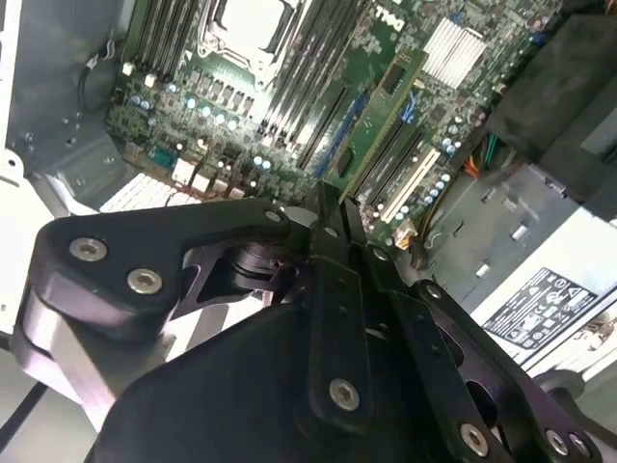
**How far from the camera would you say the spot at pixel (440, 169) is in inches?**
14.7 inches.

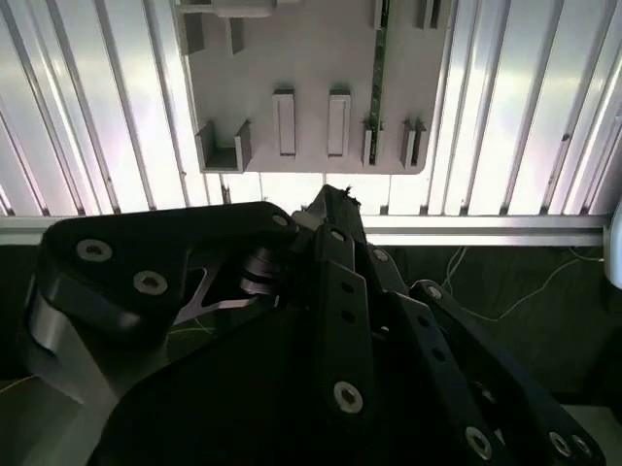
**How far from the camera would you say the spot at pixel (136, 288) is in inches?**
2.7 inches.

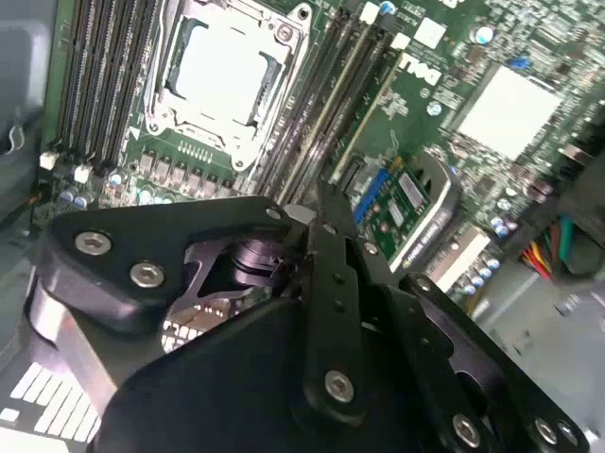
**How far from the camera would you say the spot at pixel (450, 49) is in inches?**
8.2 inches.

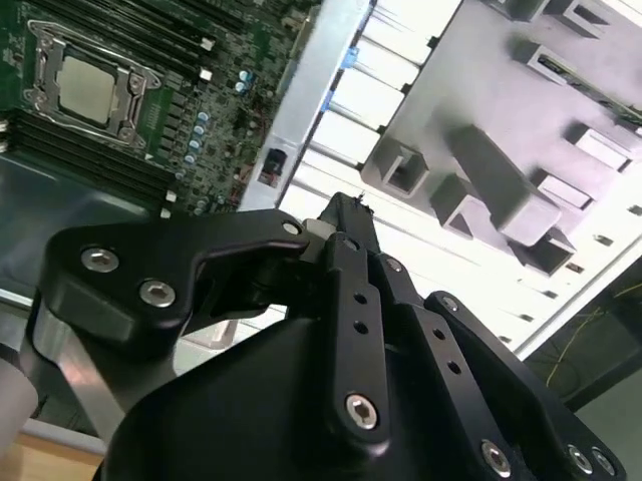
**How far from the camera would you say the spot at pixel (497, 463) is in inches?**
2.5 inches.

